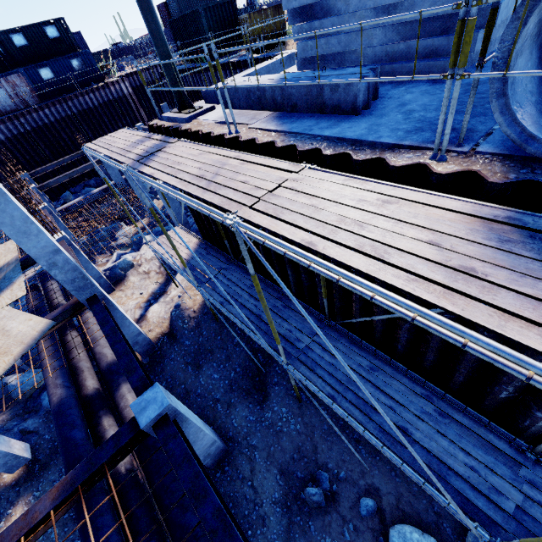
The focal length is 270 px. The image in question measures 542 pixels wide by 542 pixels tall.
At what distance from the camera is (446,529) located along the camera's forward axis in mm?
5367

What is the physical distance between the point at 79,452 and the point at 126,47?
193 ft

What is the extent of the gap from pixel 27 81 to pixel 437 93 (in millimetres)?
33572

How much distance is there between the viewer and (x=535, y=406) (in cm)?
386

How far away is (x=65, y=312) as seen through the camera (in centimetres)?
816

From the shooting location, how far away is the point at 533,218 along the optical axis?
7.57ft

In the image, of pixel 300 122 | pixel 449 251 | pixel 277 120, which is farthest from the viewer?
pixel 277 120

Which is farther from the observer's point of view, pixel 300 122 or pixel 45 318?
pixel 45 318

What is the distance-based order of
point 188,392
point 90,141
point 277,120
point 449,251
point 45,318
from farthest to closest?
point 90,141, point 188,392, point 45,318, point 277,120, point 449,251

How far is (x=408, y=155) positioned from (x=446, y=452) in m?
4.70

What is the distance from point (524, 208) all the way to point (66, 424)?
1077 cm

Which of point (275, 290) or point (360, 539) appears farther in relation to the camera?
point (275, 290)

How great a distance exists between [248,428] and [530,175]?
8.17 m

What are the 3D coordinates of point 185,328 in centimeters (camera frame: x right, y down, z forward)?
(-335, 223, 1055)

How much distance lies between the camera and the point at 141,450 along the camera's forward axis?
7.31 meters

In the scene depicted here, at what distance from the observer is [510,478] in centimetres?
407

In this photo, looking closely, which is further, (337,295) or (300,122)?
(337,295)

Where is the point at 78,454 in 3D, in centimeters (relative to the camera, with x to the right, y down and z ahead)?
(-496, 472, 697)

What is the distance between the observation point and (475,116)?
3.62 meters

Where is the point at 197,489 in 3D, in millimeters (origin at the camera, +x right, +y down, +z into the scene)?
(-1125, 3361, 4160)

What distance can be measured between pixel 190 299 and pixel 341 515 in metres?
8.42

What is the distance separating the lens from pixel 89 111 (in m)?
25.4

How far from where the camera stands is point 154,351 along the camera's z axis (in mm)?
10656
